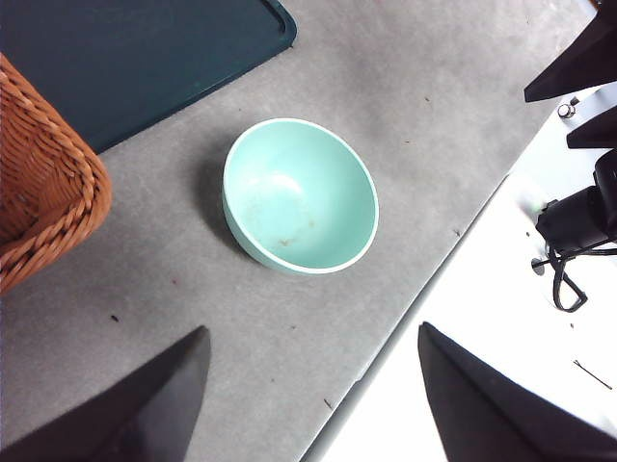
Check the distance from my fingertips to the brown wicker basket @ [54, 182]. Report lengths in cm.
20.6 centimetres.
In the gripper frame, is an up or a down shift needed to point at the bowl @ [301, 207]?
Down.
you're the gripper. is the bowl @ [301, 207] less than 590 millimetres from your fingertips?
Yes.
